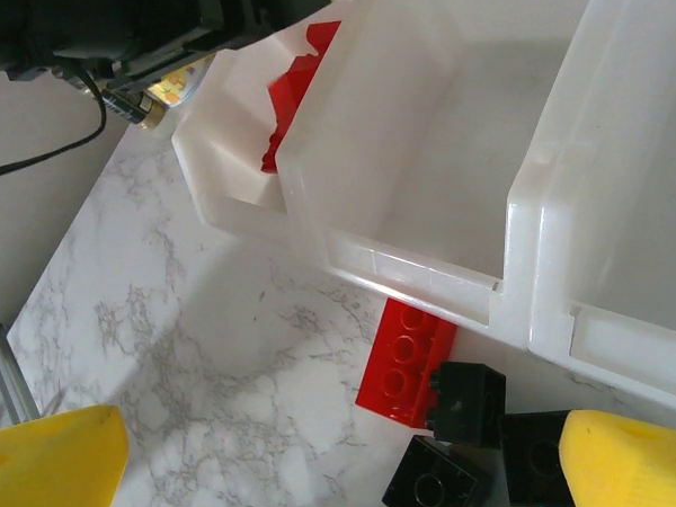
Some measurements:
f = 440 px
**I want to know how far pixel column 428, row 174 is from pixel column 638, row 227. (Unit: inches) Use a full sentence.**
Pixel column 638, row 227 lies at a distance from pixel column 428, row 174 of about 4.4 inches.

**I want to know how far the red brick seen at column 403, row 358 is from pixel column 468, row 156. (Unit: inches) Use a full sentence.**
Pixel column 468, row 156 lies at a distance from the red brick seen at column 403, row 358 of about 4.7 inches.

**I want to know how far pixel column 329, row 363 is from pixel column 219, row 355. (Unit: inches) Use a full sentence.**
Pixel column 219, row 355 lies at a distance from pixel column 329, row 363 of about 3.8 inches.

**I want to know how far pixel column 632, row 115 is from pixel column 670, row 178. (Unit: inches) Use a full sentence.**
Pixel column 670, row 178 lies at a distance from pixel column 632, row 115 of about 1.8 inches.

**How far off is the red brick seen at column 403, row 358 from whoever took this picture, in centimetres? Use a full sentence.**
The camera is separated from the red brick seen at column 403, row 358 by 20.7 centimetres.

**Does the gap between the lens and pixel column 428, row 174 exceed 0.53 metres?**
No.

